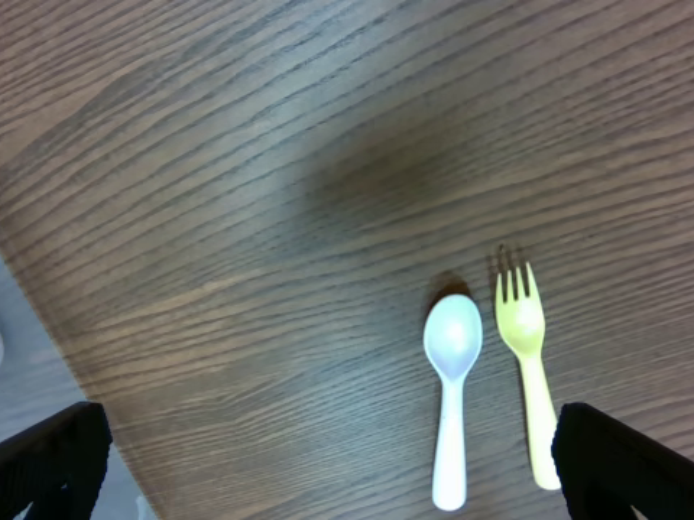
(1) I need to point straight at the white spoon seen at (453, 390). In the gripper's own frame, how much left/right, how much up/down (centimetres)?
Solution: right by 7.5 cm; down by 11.4 cm
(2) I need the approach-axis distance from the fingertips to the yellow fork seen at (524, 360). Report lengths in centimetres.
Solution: roughly 14.8 cm
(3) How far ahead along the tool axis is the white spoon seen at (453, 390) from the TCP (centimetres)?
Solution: roughly 14.6 cm
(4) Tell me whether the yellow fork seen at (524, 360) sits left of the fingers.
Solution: nope
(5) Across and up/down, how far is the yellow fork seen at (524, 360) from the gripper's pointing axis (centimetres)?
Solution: right by 11.3 cm; down by 9.3 cm
